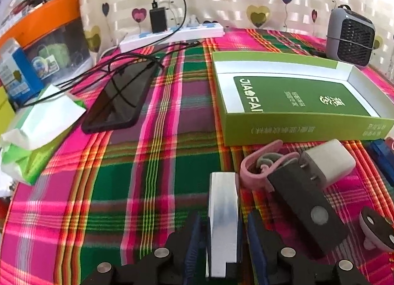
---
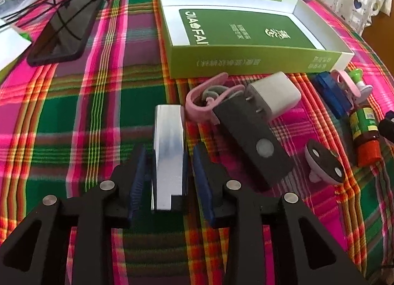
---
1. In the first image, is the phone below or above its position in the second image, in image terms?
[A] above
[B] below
B
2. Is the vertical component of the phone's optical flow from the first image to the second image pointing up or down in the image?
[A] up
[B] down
A
